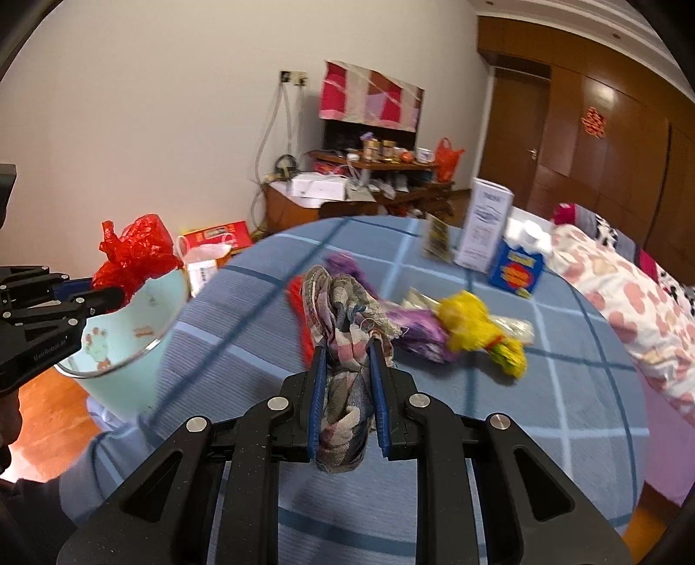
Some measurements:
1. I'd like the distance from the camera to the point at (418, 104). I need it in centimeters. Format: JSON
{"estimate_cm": 167.7}
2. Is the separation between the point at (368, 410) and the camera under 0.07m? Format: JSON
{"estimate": false}
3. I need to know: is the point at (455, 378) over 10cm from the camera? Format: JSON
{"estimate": true}
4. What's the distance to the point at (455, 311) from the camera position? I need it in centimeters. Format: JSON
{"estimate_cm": 21.1}
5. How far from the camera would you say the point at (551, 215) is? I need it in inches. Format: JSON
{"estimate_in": 96.5}
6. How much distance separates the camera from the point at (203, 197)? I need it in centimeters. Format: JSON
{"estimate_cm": 123.7}
